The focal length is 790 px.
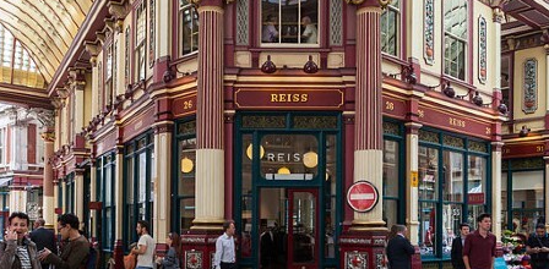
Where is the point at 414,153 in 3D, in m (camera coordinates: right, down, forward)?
(3.14, 0.42, 17.72)

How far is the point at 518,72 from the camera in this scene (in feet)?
85.3

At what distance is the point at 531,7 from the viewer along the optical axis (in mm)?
23042

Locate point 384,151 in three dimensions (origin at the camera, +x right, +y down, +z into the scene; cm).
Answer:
(238, 36, 1719)

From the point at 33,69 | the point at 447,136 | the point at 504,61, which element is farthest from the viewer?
the point at 33,69

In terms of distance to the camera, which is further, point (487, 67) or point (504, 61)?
point (504, 61)

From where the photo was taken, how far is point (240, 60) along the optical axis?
1621 cm

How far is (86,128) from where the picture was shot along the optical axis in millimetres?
28069

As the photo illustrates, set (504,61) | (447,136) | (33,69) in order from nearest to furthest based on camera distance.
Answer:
(447,136) < (504,61) < (33,69)

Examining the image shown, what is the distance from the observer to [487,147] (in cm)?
2137

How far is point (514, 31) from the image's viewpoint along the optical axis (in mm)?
25822

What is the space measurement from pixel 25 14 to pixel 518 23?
64.9ft

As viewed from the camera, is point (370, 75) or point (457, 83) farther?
point (457, 83)

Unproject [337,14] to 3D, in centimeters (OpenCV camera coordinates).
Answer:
(129, -247, 1623)

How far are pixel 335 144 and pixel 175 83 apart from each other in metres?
3.66

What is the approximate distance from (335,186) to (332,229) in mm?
879

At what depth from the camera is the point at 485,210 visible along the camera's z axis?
2120 cm

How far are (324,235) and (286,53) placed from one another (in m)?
3.82

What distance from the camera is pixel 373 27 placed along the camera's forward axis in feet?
51.9

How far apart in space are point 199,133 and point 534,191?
14.4m

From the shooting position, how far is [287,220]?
16197 millimetres

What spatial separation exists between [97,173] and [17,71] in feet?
44.6
